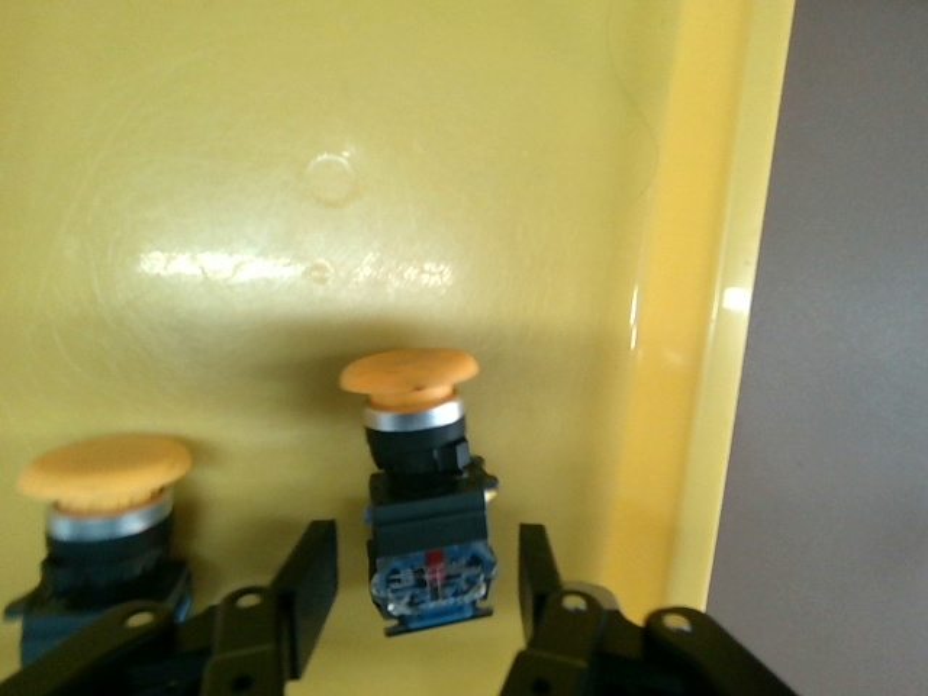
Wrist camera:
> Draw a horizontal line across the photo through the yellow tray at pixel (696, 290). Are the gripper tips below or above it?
Below.
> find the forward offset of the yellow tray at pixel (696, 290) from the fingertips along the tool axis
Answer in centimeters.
Approx. 3.0 cm.
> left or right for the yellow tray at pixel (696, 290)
Right.
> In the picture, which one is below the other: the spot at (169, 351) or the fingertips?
The fingertips.
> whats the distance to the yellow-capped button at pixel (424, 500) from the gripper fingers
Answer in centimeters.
Approx. 2.0 cm.
